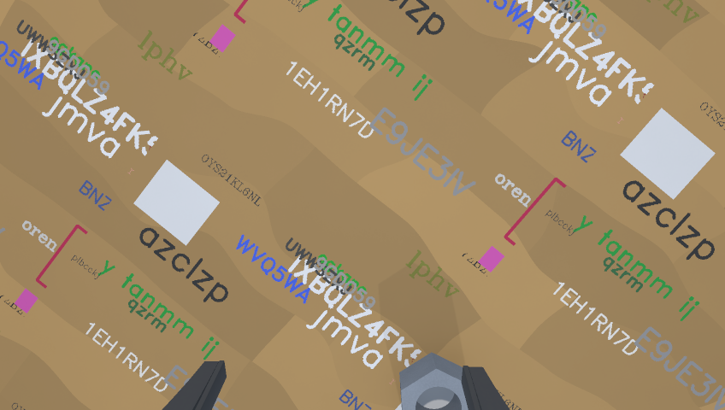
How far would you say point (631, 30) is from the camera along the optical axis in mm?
187

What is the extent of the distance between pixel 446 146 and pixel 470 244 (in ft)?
0.155

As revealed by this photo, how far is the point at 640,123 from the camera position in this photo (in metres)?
0.190

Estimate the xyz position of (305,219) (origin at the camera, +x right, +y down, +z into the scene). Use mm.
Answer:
(-27, 7, 200)

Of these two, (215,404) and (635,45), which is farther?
(215,404)

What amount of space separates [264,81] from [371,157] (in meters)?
0.060

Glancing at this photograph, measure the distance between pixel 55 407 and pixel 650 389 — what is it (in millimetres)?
291

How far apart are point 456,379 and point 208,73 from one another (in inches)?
7.01

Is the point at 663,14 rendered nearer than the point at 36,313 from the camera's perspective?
Yes

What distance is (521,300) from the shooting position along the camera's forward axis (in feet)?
0.654

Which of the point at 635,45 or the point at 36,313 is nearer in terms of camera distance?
the point at 635,45

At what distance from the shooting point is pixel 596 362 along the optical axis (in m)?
0.200

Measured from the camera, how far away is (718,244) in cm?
19.3

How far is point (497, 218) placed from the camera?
19.6 centimetres

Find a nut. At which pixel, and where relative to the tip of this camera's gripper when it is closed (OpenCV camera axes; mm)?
(431, 377), offset (36, 31, 72)

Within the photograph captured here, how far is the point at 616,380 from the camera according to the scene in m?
0.201

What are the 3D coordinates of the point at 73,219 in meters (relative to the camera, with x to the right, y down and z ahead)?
(-0.139, 0.007, 0.204)

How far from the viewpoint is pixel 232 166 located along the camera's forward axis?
0.653 ft
